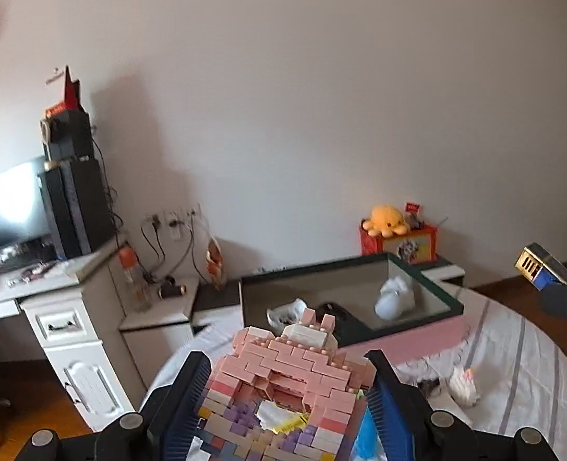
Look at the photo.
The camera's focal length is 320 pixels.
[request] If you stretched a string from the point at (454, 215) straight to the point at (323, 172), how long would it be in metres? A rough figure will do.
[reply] About 0.8 metres.
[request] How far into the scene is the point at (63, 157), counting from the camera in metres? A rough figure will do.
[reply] About 1.0 metres.
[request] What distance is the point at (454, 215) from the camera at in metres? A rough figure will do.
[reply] About 1.6 metres.
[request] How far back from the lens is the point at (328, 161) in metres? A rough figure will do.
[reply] About 1.4 metres.
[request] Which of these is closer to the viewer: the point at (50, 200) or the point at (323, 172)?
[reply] The point at (50, 200).
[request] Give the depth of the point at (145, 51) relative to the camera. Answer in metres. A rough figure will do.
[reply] About 1.2 metres.
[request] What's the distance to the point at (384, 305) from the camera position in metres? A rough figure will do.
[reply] About 0.4 metres.
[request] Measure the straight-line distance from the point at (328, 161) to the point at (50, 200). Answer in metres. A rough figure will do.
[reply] About 1.2 metres.
